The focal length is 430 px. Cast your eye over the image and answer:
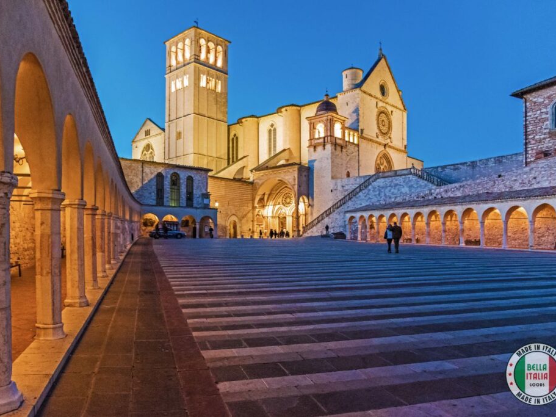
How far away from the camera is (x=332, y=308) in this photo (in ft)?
24.0

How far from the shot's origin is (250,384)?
3.94m

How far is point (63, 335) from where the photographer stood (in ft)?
17.6

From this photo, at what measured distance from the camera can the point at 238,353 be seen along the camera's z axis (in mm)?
4873

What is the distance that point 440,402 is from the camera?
11.6ft

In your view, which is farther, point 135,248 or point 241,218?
point 241,218

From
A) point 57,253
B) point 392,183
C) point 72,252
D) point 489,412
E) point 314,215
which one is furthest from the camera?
point 314,215

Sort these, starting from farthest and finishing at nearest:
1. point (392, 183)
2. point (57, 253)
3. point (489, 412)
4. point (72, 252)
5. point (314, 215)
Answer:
1. point (314, 215)
2. point (392, 183)
3. point (72, 252)
4. point (57, 253)
5. point (489, 412)

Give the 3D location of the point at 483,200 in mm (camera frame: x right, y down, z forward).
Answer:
(12390, -483, 26274)

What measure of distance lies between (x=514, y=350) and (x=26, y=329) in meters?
6.30

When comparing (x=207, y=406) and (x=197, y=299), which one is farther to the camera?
(x=197, y=299)

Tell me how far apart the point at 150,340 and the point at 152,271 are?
25.5 ft

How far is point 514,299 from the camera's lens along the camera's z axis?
8.15m

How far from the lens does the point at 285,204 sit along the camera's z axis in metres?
52.6

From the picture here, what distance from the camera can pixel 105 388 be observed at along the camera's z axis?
3.88 metres

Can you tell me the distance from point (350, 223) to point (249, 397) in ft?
125

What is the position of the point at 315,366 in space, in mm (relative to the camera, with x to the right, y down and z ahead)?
(388, 1625, 4425)

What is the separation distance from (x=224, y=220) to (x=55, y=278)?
43962mm

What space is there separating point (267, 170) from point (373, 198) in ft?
48.2

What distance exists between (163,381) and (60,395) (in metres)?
0.89

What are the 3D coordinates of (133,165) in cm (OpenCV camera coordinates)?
(-1404, -417, 4147)

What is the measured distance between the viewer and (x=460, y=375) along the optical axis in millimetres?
4139

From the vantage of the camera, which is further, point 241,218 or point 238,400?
point 241,218
